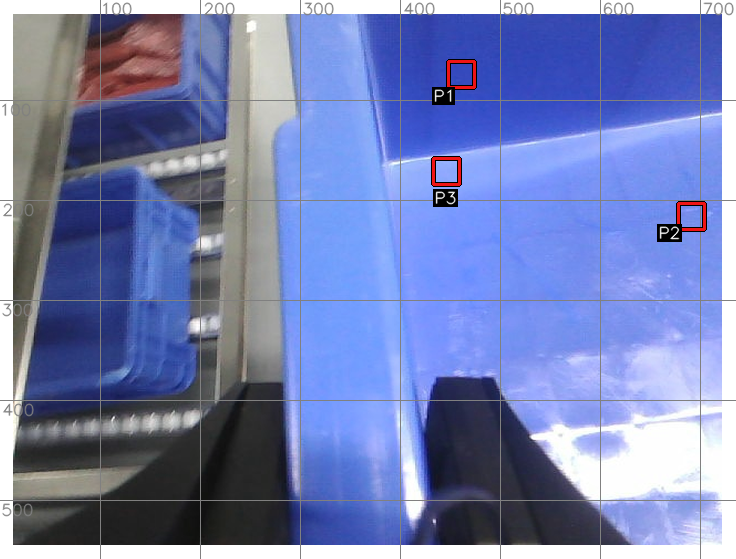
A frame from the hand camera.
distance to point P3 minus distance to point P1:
5.3 centimeters
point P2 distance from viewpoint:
28.5 centimeters
